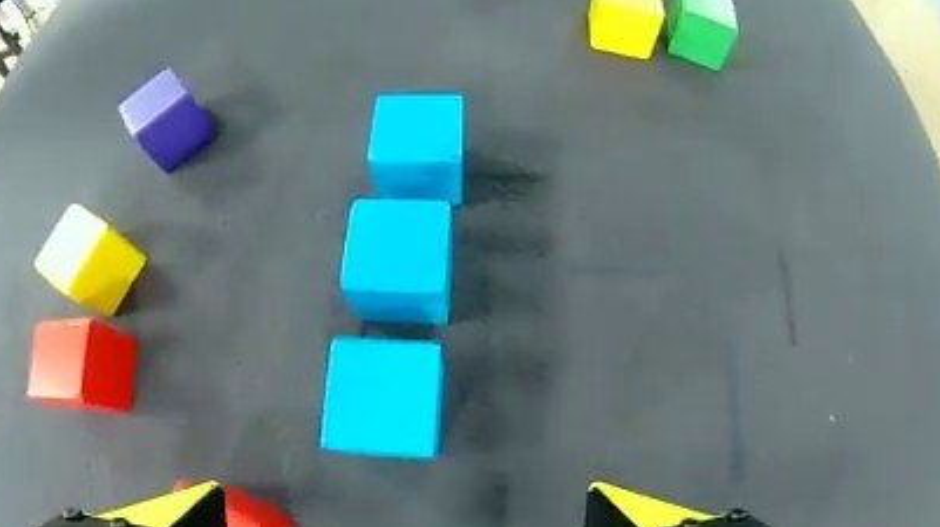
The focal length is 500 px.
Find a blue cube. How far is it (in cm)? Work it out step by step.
Location: (385, 382)
Opposite edges: (323, 394), (440, 401)
Size in pixels = √((440 − 323)² + (401 − 394)²) = 117 px
Physical size ≈ 3.1 cm
Distance from the camera = focal length × physical size / size in pixels = 500 × 3.1 / 117 = 13.2 cm
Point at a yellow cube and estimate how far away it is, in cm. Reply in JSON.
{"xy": [624, 1], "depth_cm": 17.2}
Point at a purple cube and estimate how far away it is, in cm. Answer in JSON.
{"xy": [165, 118], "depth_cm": 17.3}
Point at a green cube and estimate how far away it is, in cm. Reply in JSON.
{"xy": [702, 17], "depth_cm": 17.0}
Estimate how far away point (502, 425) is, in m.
0.152
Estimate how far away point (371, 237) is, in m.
0.142
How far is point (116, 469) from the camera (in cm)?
15.6
